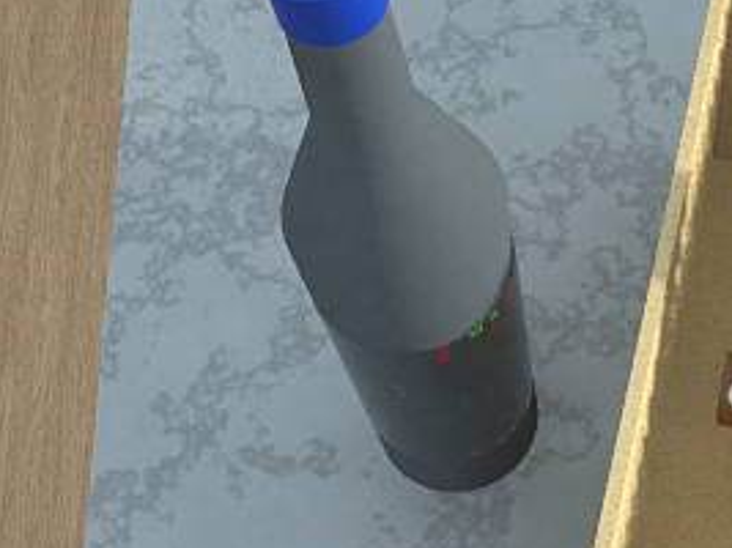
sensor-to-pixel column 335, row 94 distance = 33.9 centimeters
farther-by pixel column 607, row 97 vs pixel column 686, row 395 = 9.3 centimeters
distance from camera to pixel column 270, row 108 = 67.9 centimeters
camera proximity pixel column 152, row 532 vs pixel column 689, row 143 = pixel column 689, row 143
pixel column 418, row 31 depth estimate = 68.8 centimeters
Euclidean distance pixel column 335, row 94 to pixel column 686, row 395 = 28.4 centimeters
